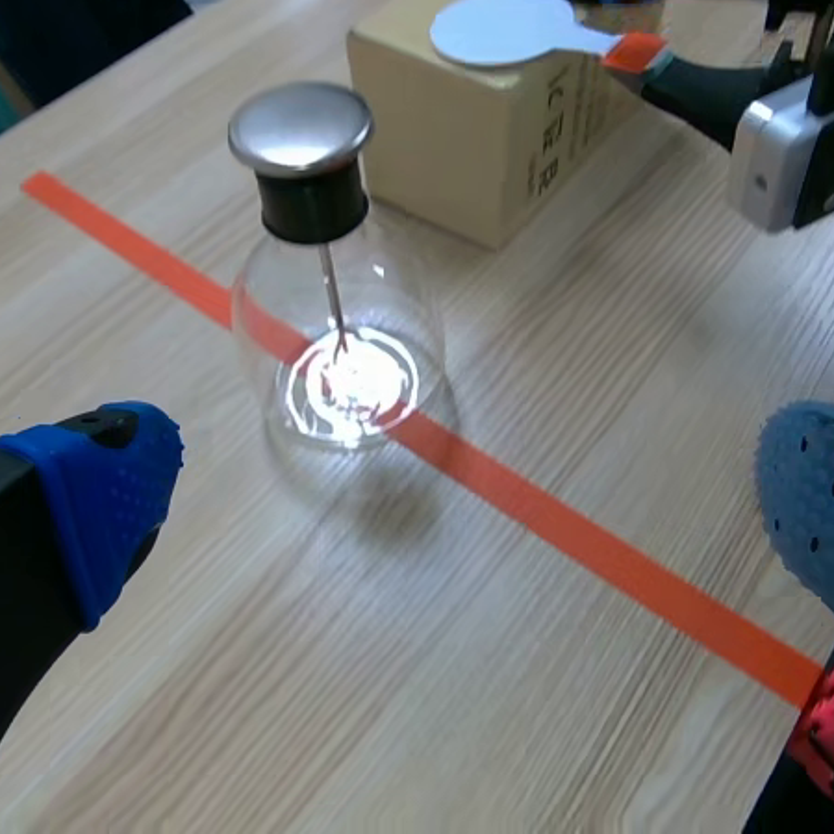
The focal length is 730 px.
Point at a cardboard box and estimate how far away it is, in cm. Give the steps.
Position in the image: (473, 149)
Edge pixels: (382, 10), (549, 197)
Size in the image = √((549 − 382)² + (197 − 10)²) = 251 px
True size ≈ 13.6 cm
Distance = focal length × true size / size in the image = 730 × 13.6 / 251 = 39.6 cm
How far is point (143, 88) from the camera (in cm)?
53.4
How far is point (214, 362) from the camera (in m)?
0.384
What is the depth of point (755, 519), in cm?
31.3
